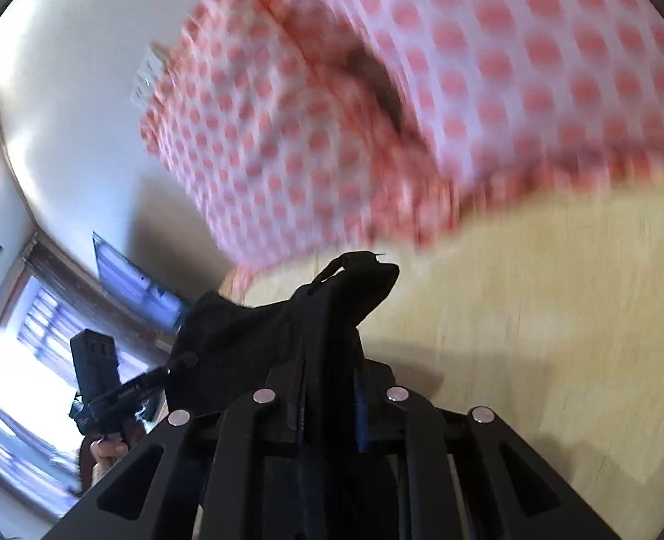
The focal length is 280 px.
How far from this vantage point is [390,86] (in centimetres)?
30.1

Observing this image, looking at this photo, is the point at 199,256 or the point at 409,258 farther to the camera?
the point at 199,256

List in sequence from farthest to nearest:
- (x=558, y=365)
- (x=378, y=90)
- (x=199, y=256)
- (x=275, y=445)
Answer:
(x=199, y=256) > (x=378, y=90) > (x=558, y=365) > (x=275, y=445)

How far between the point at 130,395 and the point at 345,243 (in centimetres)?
32.0

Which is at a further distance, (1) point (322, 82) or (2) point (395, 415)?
(1) point (322, 82)

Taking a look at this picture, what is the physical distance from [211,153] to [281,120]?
15.9 cm

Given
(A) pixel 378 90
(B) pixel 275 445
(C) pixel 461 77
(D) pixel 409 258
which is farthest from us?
(A) pixel 378 90

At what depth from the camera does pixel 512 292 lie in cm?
17.2

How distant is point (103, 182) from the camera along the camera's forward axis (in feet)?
2.354

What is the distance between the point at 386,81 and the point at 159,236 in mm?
940

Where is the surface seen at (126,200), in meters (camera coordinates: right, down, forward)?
(-0.735, -0.248, 0.774)

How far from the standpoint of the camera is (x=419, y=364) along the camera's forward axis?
0.651ft

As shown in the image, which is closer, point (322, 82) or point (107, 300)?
point (322, 82)

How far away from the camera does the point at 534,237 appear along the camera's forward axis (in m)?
0.178

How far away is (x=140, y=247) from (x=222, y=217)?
82.5cm

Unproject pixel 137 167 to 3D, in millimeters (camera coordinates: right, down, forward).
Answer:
(-565, -300, 626)

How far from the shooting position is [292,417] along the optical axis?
6.9 cm

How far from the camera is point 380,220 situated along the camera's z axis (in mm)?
316

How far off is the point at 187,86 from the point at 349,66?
0.254 m

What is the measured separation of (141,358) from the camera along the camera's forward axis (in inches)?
98.85

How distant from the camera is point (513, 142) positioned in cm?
18.3

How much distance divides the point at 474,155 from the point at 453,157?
0.025 meters

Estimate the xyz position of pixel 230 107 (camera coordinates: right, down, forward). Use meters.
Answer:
(-0.142, -0.227, 0.323)
